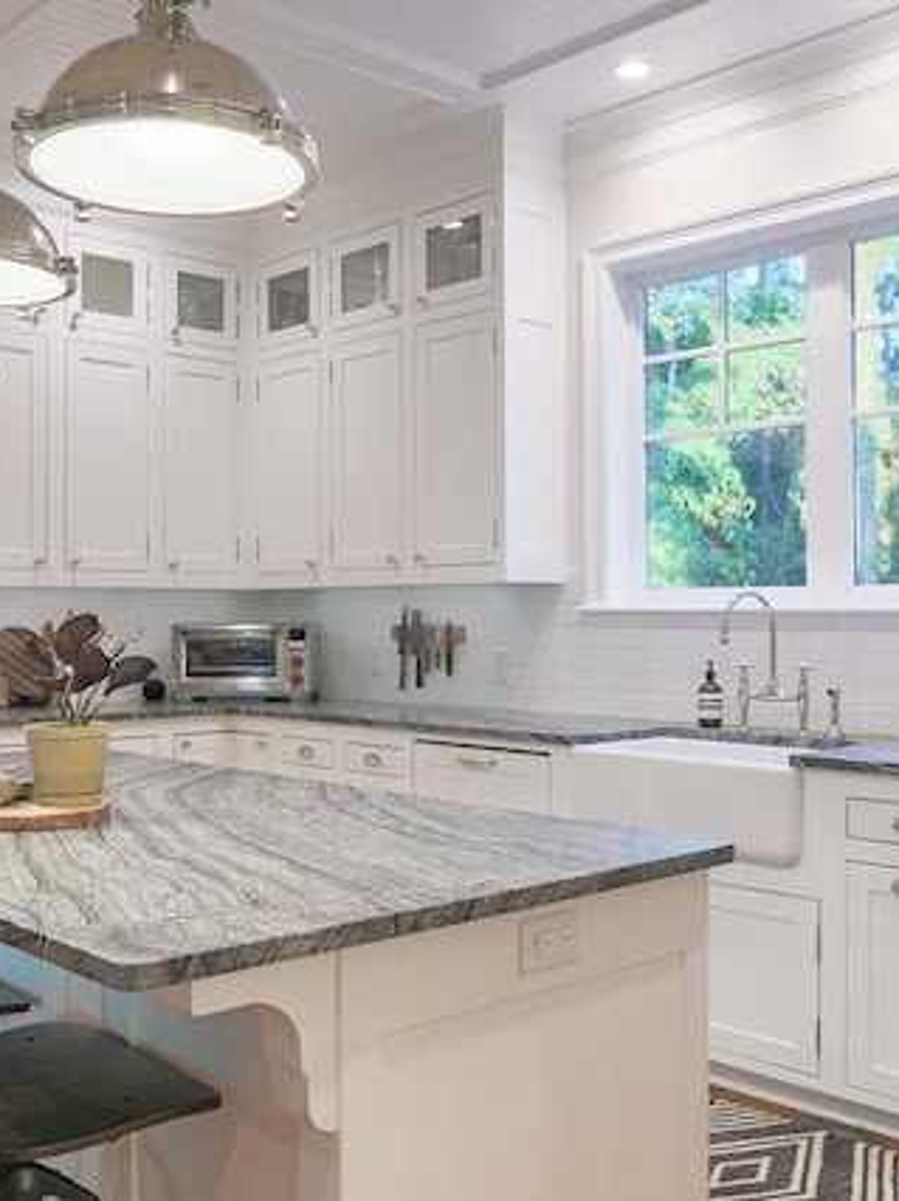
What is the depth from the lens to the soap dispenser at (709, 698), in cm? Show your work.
Opposite edges: (710, 659), (710, 729)
Actual size across the line of sight: about 21.3 cm
Apparent size = 729 - 659 = 70 px
Focal length: about 1340 px
Depth = focal length * actual size / apparent size = 1340 * 21.3 / 70 = 407.7 cm
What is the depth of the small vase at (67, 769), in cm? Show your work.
Opposite edges: (65, 723), (65, 806)
Actual size across the line of sight: about 14.6 cm
Apparent size = 806 - 723 = 83 px
Depth = focal length * actual size / apparent size = 1340 * 14.6 / 83 = 235.7 cm
